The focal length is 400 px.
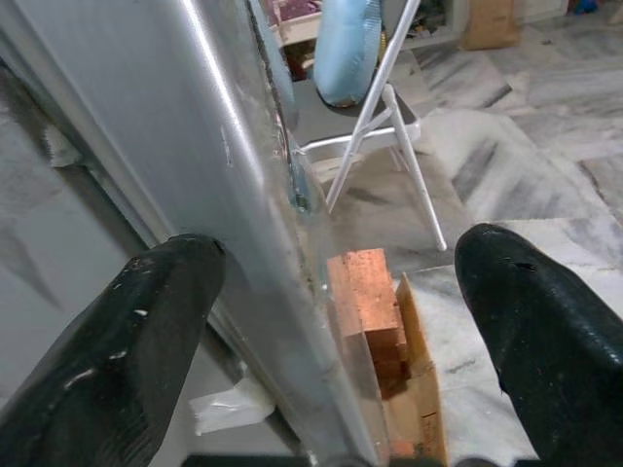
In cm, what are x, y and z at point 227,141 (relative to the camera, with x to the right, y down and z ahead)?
(-2.0, -2.1, 8.8)

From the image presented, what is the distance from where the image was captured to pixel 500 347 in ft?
0.27

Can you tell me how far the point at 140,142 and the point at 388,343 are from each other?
2.459 feet

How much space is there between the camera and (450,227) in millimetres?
1085

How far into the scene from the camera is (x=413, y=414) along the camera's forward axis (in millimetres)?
792

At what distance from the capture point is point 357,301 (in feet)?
2.60

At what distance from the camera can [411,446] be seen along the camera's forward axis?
2.430 feet

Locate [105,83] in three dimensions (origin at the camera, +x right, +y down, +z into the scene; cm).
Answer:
(-4.1, -2.9, 7.7)

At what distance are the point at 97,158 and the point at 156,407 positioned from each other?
56mm

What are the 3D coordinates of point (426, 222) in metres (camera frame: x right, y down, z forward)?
(0.310, -0.033, 1.114)

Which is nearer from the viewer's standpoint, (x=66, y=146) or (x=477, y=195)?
(x=66, y=146)

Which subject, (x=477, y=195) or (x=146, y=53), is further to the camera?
(x=477, y=195)

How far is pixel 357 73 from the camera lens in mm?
831

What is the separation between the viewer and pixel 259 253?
0.11 metres

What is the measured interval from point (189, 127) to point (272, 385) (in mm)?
107

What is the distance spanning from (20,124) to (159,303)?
0.06 m

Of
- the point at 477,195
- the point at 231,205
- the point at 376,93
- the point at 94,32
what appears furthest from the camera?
the point at 477,195

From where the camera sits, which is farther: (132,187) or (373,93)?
(373,93)

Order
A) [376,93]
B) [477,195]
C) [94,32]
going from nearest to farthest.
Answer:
[94,32] → [376,93] → [477,195]

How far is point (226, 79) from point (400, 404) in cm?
84.0

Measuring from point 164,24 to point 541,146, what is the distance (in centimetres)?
140.4

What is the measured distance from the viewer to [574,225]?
1011 mm

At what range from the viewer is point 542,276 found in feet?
0.24
